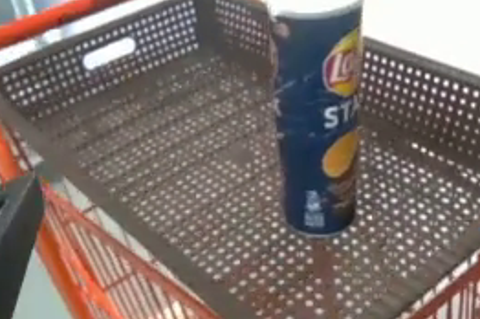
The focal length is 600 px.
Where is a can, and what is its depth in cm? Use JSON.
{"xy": [317, 37], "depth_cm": 40.1}
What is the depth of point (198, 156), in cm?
65.2
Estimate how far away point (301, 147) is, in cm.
46.5
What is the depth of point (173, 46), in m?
0.781
